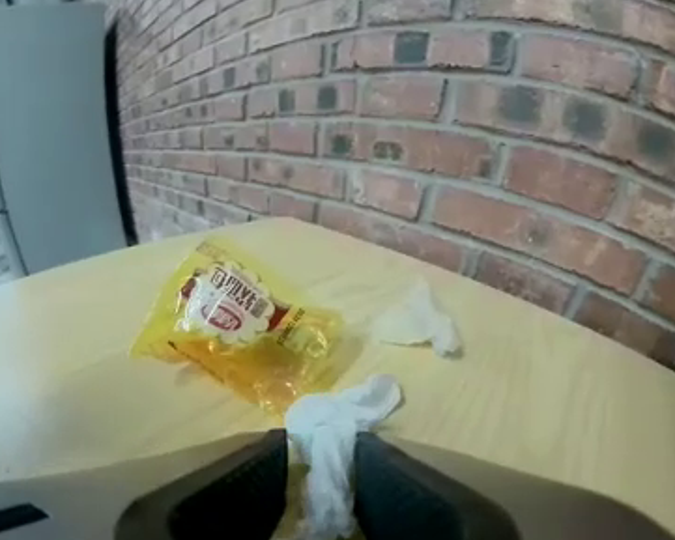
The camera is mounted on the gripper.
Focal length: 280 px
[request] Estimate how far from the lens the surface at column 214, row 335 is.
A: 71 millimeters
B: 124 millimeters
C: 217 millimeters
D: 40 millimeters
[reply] B
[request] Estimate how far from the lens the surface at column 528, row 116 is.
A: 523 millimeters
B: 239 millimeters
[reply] B
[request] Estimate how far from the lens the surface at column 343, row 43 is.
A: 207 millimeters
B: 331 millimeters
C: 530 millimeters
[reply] B
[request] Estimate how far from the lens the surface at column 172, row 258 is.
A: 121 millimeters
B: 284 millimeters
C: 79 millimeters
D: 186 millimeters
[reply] B
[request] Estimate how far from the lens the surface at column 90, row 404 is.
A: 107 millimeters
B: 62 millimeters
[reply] A
